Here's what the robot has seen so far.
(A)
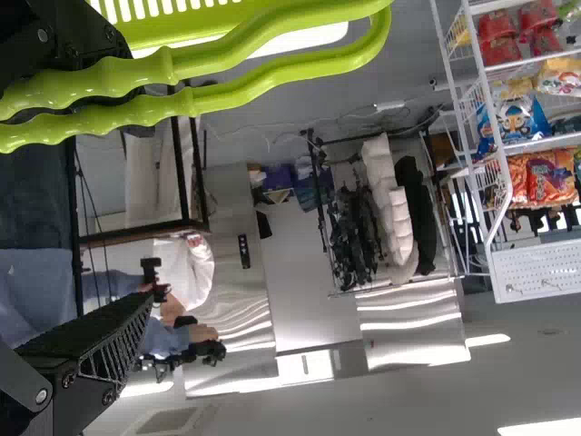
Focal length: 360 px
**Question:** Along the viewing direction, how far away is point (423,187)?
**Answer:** 3.22 m.

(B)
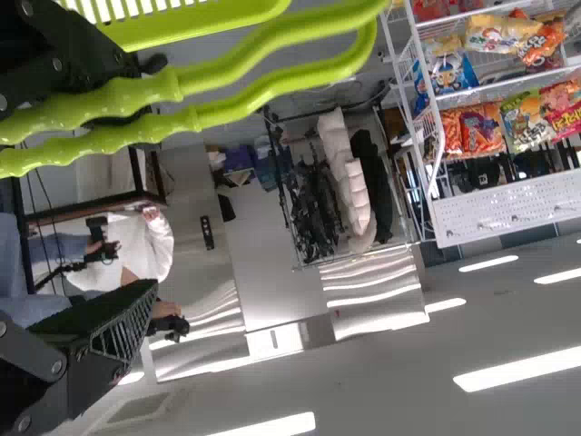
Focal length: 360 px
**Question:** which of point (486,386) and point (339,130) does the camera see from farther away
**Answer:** Point (339,130).

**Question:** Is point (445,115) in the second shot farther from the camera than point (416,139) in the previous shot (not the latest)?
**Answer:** No.

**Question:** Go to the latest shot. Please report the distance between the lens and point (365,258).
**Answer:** 3.72 m.

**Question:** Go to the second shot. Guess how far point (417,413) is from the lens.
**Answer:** 2.55 m.

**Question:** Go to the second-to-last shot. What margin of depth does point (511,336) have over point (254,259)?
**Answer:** 0.88 m.

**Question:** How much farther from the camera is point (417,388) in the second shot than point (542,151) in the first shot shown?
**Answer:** 1.58 m.

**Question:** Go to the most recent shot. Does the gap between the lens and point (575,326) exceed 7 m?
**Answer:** No.

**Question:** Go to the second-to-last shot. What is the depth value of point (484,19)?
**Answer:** 1.32 m.

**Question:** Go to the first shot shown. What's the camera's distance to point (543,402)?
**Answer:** 2.99 m.

